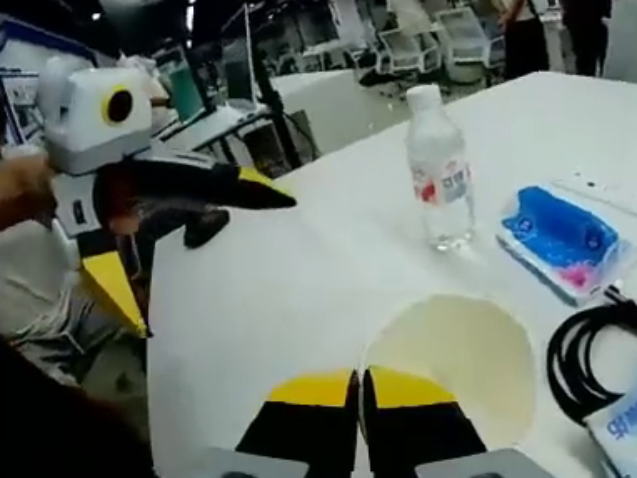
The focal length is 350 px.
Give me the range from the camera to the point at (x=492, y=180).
18.9 inches
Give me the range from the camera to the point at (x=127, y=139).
8.7 inches
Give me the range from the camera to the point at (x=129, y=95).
8.1 inches
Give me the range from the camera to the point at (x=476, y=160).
21.6 inches
